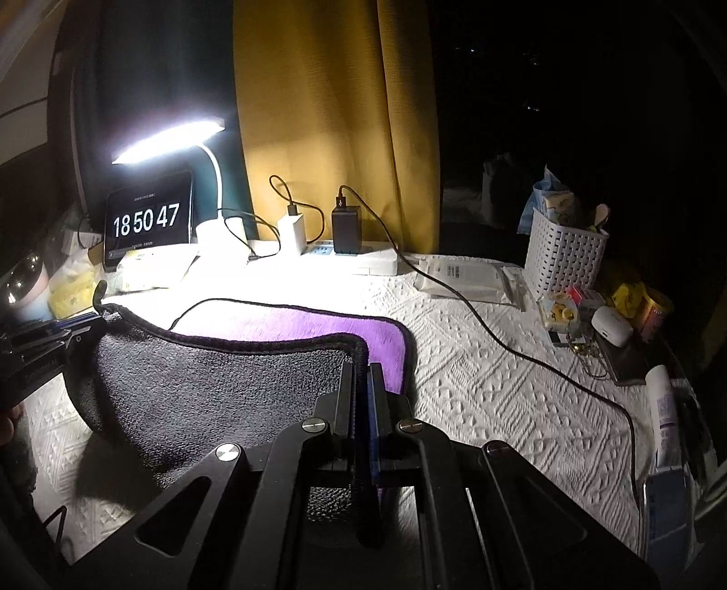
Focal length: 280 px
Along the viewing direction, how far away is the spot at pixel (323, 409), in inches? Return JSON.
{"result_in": 3}
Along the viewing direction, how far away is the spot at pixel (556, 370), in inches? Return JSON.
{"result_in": 9}
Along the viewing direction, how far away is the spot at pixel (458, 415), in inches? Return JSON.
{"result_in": 8}
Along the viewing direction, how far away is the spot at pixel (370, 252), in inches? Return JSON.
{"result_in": 17}
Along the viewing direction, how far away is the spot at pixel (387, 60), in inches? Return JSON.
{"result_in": 10}
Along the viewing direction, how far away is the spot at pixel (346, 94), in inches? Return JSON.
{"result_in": 13}
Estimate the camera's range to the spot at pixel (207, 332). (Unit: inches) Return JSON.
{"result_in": 12}
